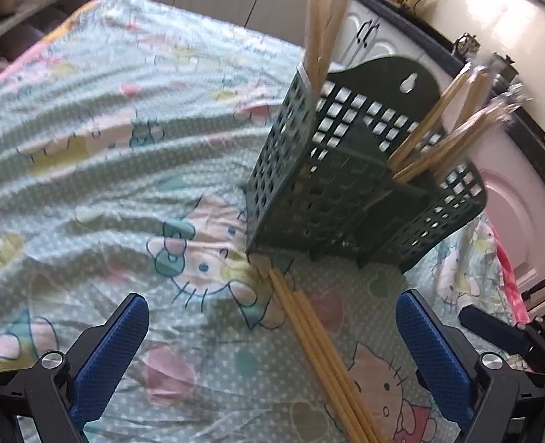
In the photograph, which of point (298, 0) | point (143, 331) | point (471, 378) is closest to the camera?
point (471, 378)

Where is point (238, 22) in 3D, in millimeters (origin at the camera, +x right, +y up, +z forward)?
(-174, 1046, 1359)

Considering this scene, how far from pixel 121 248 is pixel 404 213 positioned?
0.20 metres

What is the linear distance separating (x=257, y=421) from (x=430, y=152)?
219 mm

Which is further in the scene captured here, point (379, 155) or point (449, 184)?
point (449, 184)

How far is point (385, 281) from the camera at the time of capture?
26.9cm

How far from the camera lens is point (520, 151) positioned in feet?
1.58

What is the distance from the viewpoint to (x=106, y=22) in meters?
0.36

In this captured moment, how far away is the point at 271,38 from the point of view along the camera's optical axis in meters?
0.54

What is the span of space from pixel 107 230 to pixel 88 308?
0.06 m

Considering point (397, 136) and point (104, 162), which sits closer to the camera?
point (104, 162)

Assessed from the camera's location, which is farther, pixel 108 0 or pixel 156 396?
pixel 108 0

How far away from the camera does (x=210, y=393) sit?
15.7 centimetres

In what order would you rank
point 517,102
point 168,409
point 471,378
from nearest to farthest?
point 471,378
point 168,409
point 517,102

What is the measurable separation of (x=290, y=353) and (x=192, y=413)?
77mm

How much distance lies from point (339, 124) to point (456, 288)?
23.7 cm

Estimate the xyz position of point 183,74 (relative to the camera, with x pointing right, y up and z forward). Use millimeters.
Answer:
(-112, 184, 341)

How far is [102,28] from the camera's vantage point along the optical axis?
0.35m

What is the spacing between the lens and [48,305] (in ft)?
0.47

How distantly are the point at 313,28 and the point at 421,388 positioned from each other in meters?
0.29

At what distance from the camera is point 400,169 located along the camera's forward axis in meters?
0.23

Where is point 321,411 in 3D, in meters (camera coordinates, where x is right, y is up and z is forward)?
(0.033, -0.126, 0.174)

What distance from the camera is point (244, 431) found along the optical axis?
149mm
